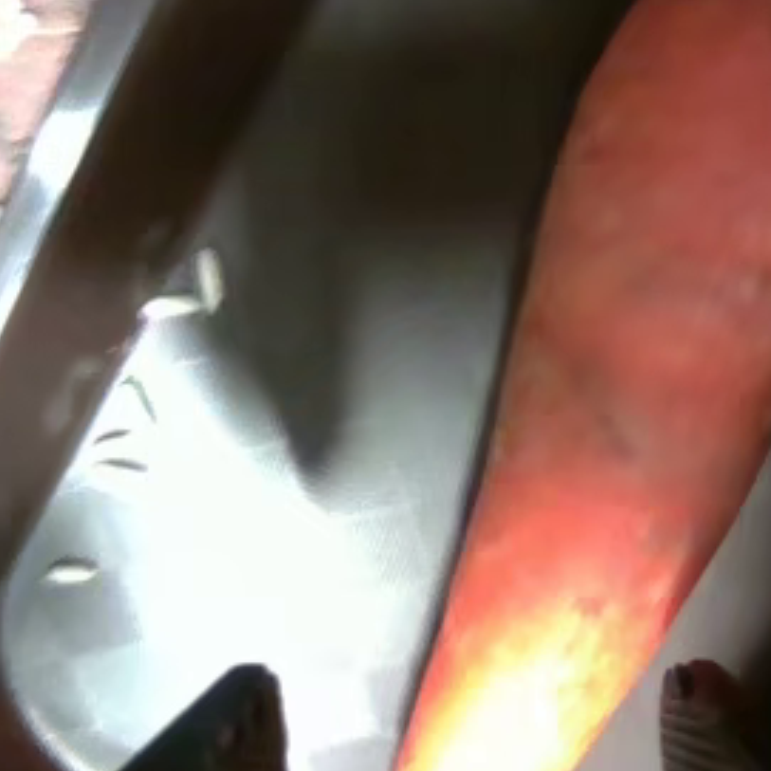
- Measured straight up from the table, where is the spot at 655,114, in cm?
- 2 cm.
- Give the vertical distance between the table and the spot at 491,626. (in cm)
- 2 cm.
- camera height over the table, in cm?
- 10 cm.
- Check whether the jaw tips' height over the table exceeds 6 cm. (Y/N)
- N.
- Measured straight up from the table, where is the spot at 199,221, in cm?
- 0 cm.
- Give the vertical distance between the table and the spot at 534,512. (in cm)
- 2 cm.
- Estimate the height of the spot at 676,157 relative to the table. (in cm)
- 2 cm.
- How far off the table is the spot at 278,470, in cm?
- 0 cm.
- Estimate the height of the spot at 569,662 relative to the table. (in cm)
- 2 cm.
